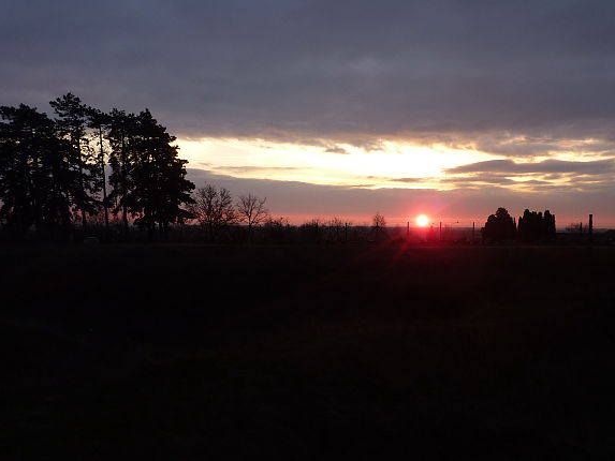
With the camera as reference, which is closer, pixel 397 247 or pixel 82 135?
pixel 397 247

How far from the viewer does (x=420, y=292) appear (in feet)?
78.6

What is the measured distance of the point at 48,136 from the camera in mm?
44787

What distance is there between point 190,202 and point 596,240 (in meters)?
38.3

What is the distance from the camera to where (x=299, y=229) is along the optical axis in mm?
47607

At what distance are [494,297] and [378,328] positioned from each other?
873 centimetres

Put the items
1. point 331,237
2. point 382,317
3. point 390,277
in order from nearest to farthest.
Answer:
point 382,317 < point 390,277 < point 331,237

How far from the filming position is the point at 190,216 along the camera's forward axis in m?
44.1

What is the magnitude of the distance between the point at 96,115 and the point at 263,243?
2398 centimetres

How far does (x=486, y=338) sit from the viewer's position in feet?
47.9

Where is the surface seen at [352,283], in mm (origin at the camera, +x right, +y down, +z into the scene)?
(2493, 2938, 25627)

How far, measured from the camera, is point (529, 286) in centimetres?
2398

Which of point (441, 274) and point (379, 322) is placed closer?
point (379, 322)

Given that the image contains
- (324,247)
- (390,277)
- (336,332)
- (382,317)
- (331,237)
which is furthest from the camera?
(331,237)

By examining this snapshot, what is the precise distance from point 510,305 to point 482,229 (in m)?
45.7

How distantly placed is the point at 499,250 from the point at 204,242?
25581mm

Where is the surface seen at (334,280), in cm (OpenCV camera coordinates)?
(155, 288, 2672)

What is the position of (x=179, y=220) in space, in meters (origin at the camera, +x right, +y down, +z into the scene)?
(-11.90, -0.95, 43.37)

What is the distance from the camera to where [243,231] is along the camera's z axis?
4784cm

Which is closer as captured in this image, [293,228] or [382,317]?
[382,317]

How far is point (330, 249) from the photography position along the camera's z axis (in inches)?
1238

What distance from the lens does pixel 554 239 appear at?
43.4m

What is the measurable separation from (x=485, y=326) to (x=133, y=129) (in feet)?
127
